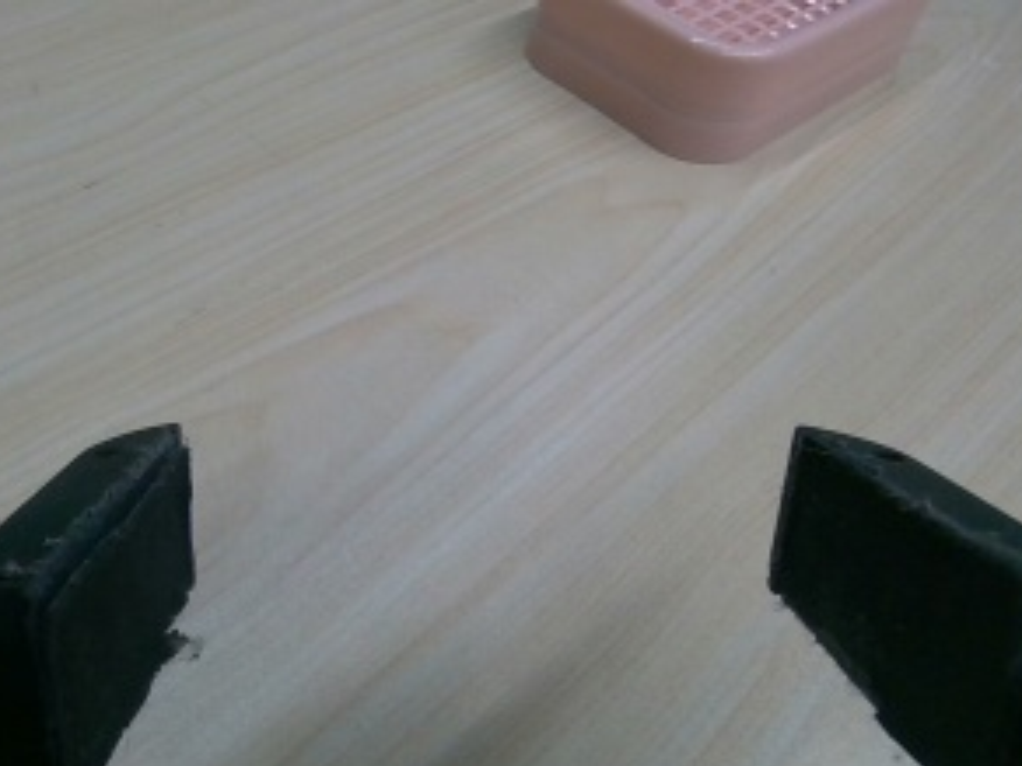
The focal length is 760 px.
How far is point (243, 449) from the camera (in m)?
0.16
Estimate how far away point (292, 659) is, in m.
0.14
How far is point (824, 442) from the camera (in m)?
0.09
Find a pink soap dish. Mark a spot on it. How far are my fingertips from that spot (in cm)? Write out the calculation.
Where the fingertips would meet: pixel (481, 470), depth ≈ 11.4 cm
Pink soap dish: pixel (708, 71), depth ≈ 21.0 cm
Ahead = object depth − fingertip depth = 21.0 − 11.4 = 9.6 cm
Right of the fingertips ≈ 7.2 cm
Down from the fingertips ≈ -10.5 cm
Straight-line distance = √(ahead² + right² + down²) = √(9.6² + 7.2² + (-10.5)²) = 15.9 cm
